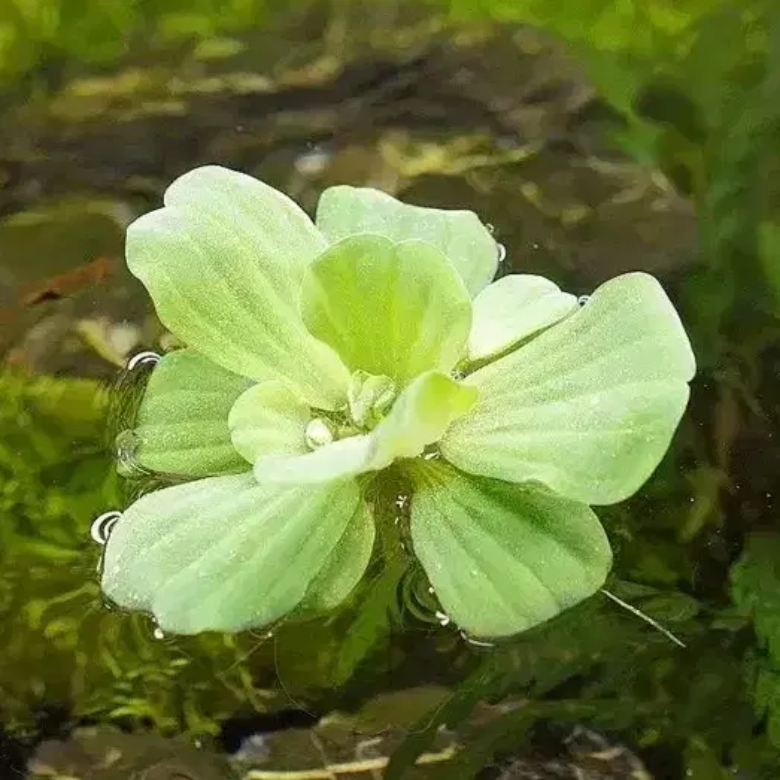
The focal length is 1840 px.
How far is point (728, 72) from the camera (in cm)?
28.9
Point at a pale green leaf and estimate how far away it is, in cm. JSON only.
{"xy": [222, 551], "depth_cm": 19.2}
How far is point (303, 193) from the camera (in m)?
0.28
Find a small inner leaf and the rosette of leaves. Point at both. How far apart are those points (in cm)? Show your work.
Small inner leaf: at (385, 439), depth ~ 18.1 cm
Rosette of leaves: at (372, 404), depth ~ 19.6 cm
Offset in the image plane ~ 0.4 cm
Depth offset = 19.6 - 18.1 = 1.5 cm
Total distance = sqrt(offset in the image plane**2 + depth offset**2) = sqrt(0.4**2 + 1.5**2) = 1.6 cm
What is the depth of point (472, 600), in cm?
19.4
